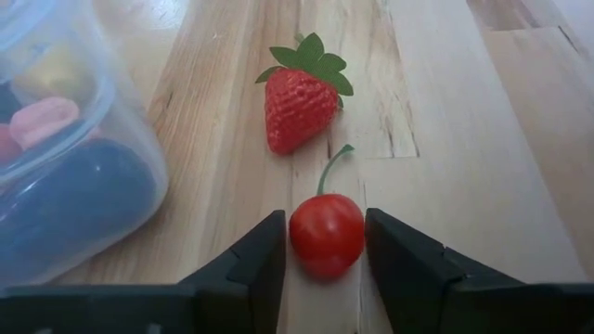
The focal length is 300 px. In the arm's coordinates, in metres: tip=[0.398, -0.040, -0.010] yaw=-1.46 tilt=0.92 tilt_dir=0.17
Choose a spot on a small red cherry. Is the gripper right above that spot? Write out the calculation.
Small red cherry: at (327, 235)
Where the gripper would land: (327, 221)
Error right in the image ≈ -0.001 m
Error up in the image ≈ -0.010 m
Image right, in the arm's axes = (cos(yaw), sin(yaw)) = (cos(-1.46), sin(-1.46)) = (0.111, -0.994)
Image up, in the arm's axes = (-sin(yaw), cos(yaw)) = (0.994, 0.111)
Move = error right · image right + error up · image up = -0.001 · (0.111, -0.994) + (-0.010) · (0.994, 0.111) = (-0.010, 0.000) m
Goal = tip + move = (0.398, -0.040) + (-0.010, 0.000) = (0.388, -0.040) m
Distance to move = √((-0.010)² + 0.000²) = 0.010 m
Lined up (within 0.02 m)? 0.010 < 0.02, so yes
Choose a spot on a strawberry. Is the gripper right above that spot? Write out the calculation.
Strawberry: at (302, 97)
Where the gripper would land: (327, 221)
Error right in the image ≈ -0.007 m
Error up in the image ≈ 0.042 m
Image right, in the arm's axes = (cos(yaw), sin(yaw)) = (cos(-1.46), sin(-1.46)) = (0.111, -0.994)
Image up, in the arm's axes = (-sin(yaw), cos(yaw)) = (0.994, 0.111)
Move = error right · image right + error up · image up = -0.007 · (0.111, -0.994) + 0.042 · (0.994, 0.111) = (0.041, 0.012) m
Goal = tip + move = (0.398, -0.040) + (0.041, 0.012) = (0.439, -0.028) m
Distance to move = √(0.041² + 0.012²) = 0.043 m
Lined up (within 0.02 m)? 0.043 ≥ 0.02, so no
